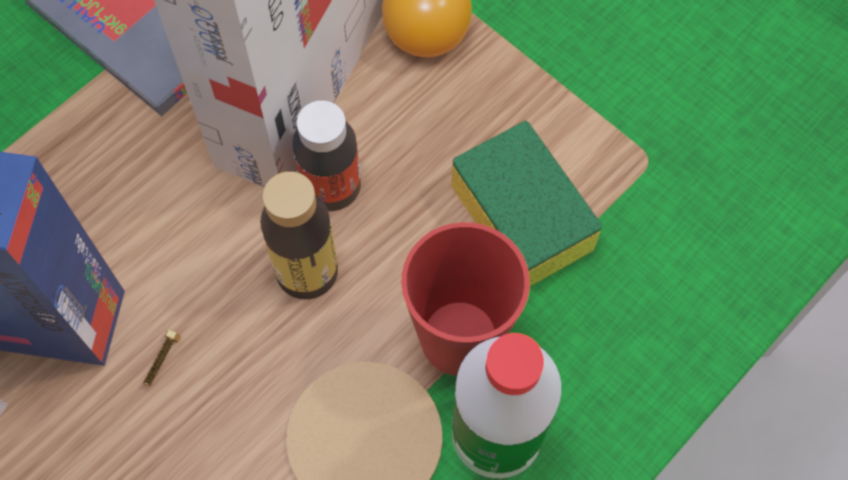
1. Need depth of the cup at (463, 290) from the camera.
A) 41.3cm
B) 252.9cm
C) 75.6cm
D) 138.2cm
C)
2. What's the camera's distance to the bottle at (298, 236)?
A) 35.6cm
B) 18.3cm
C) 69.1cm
C)
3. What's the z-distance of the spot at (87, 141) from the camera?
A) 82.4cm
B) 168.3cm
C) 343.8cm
A)
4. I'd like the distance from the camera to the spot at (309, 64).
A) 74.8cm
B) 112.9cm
A)
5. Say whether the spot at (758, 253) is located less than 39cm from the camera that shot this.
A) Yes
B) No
B)
